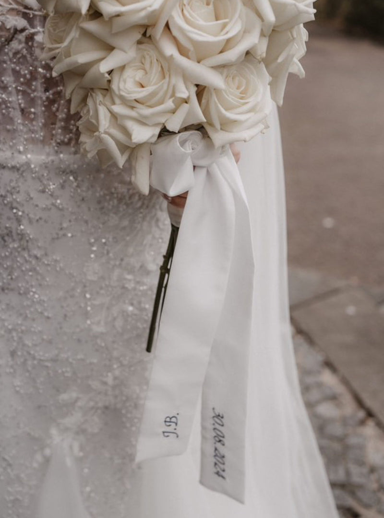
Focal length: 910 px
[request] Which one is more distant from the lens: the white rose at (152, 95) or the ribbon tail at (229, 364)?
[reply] The ribbon tail is further away.
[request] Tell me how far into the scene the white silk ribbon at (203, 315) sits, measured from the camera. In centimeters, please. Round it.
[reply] Approximately 91 centimeters.
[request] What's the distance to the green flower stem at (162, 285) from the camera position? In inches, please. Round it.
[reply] Roughly 39 inches.
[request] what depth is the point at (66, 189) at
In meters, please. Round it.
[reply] Looks like 0.93 meters.
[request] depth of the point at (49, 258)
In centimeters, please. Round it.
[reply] I'd say 95 centimeters.
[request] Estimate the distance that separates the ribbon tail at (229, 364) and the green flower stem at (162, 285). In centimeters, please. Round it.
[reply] The distance is about 11 centimeters.
